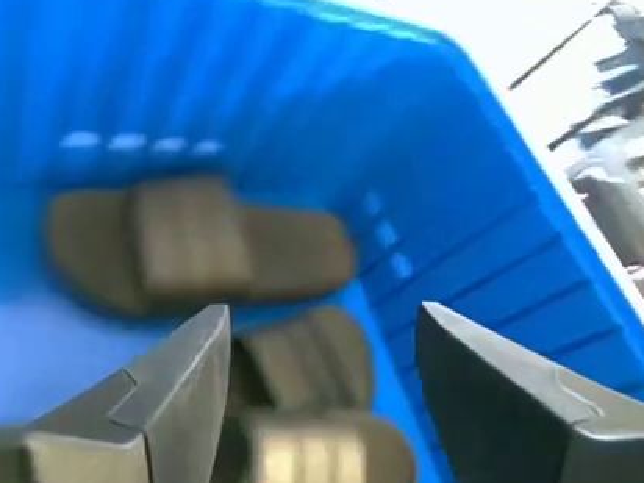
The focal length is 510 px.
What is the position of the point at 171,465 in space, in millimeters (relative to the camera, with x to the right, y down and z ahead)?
(-20, 30, 66)

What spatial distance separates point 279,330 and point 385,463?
103 mm

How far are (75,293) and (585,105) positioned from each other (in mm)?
3364

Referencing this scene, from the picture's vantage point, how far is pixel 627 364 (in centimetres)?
31.5

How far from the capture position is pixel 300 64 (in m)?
0.35

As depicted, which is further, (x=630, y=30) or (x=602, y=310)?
(x=630, y=30)

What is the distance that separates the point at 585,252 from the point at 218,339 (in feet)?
1.01

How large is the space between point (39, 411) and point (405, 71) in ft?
1.12

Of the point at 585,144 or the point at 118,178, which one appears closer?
the point at 118,178

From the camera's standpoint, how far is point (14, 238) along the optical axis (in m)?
0.33

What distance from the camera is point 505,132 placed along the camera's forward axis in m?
0.38

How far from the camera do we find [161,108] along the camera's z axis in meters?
0.33

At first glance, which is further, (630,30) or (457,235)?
(630,30)

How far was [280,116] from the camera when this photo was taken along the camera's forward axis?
15.14 inches

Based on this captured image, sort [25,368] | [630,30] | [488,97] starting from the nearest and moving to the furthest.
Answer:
[25,368]
[488,97]
[630,30]

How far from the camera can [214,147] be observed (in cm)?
38.5

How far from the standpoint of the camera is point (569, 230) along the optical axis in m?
0.34

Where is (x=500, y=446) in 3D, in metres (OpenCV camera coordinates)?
(0.026, 0.029, 0.075)

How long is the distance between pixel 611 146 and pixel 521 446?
11.269ft

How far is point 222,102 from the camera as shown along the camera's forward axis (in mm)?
350

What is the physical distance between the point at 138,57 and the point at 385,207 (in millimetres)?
245

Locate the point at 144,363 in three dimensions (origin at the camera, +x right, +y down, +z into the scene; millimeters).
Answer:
(-27, 19, 76)

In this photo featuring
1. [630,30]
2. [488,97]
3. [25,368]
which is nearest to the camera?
[25,368]
